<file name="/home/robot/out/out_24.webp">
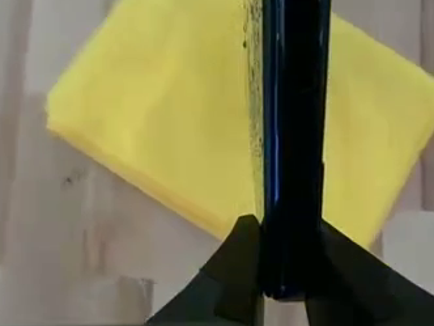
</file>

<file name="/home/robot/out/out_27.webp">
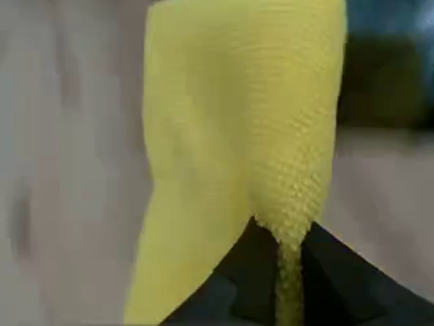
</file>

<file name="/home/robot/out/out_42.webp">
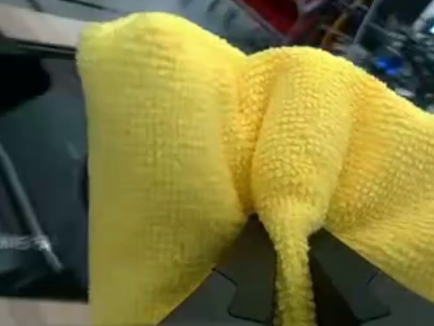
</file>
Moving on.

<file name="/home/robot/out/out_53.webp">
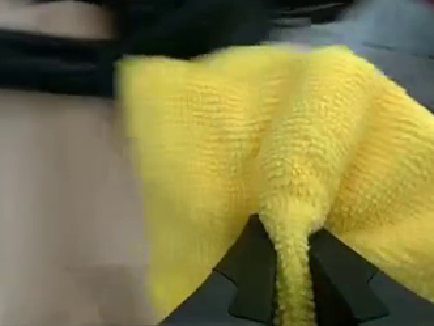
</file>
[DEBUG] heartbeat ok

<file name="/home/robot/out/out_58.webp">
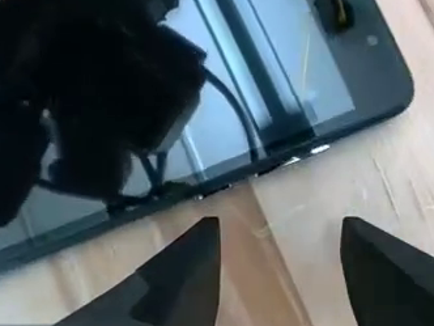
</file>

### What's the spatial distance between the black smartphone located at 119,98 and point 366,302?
8.1 centimeters

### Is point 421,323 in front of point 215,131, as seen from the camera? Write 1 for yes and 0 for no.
1

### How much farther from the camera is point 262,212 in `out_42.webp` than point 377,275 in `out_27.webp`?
2.0 centimeters

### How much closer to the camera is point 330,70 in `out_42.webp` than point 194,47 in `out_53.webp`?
4.0 centimeters

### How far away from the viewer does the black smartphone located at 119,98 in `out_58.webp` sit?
11.8 centimeters

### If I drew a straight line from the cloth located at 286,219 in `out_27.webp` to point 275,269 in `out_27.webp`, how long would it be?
1.5 centimeters

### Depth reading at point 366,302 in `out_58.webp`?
8.8 centimeters

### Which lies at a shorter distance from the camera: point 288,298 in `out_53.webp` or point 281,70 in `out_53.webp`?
Point 288,298 in `out_53.webp`

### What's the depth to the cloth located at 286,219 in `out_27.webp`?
8.8 centimeters

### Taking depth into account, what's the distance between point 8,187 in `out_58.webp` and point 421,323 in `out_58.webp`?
10.3 centimeters

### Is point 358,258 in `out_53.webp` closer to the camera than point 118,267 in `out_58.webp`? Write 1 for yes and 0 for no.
1

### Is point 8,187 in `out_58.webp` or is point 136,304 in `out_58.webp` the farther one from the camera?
Point 8,187 in `out_58.webp`

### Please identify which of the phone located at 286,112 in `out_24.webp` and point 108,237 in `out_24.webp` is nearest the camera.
The phone located at 286,112 in `out_24.webp`

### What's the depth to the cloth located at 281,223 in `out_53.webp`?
8.8 centimeters

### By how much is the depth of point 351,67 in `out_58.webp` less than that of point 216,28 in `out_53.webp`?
2.7 centimeters

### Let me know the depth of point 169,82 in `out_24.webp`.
25.1 centimeters

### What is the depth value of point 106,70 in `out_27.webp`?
37.1 centimeters

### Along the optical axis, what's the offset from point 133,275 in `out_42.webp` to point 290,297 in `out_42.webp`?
-2.5 centimeters

